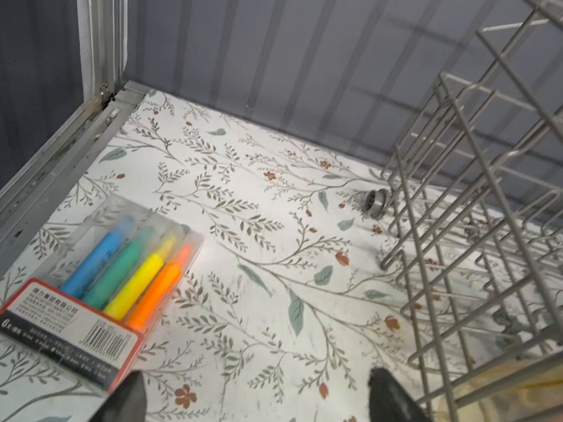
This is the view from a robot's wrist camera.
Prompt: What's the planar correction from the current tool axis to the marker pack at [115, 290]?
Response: Left: 104 mm, then down: 91 mm.

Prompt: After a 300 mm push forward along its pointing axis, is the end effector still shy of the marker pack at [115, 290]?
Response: No.

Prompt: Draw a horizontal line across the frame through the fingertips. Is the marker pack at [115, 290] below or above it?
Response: Above.

